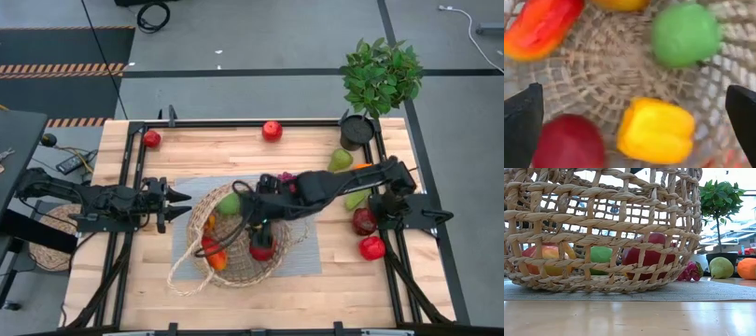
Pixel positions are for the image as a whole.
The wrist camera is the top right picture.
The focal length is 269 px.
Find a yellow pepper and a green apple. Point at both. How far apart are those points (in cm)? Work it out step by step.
Yellow pepper: pixel (657, 130), depth ≈ 27.6 cm
Green apple: pixel (684, 34), depth ≈ 29.3 cm
Gap in the image plane ≈ 10.5 cm
Depth gap = 29.3 − 27.6 = 1.7 cm
Distance = √(gap in the image plane² + depth gap²) = √(10.5² + 1.7²) = 10.6 cm
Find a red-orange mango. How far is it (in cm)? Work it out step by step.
Pixel: (541, 22)
Edges: (523, 9), (564, 38)
Apparent span = √((564 − 523)² + (38 − 9)²) = 50 px
Physical span ≈ 5.5 cm
Distance from the camera = focal length × physical span ÷ apparent span = 269 × 5.5 ÷ 50 = 29.6 cm
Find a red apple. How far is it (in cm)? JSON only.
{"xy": [568, 151], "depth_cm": 25.2}
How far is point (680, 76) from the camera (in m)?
0.351
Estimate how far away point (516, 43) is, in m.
0.287
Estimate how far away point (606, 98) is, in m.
0.345
